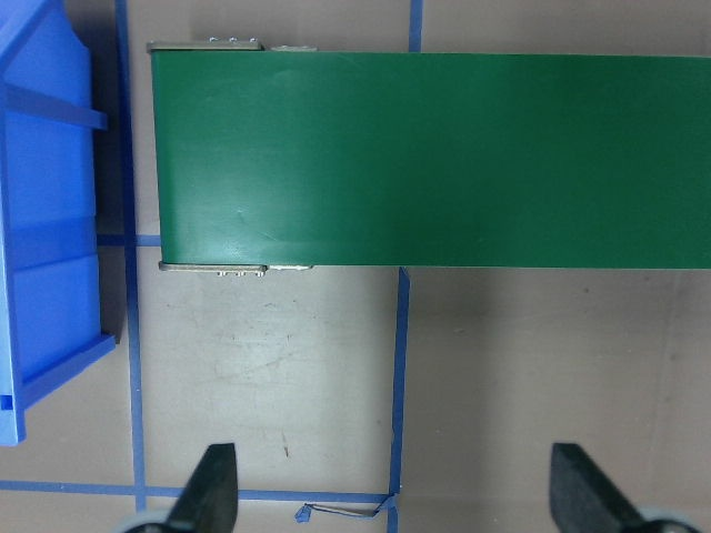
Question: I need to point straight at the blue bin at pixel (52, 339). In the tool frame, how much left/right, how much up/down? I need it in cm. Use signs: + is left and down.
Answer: (+24.2, +2.0)

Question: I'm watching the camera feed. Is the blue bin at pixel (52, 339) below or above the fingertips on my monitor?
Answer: above

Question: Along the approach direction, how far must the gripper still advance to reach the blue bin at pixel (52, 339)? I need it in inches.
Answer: 8.7

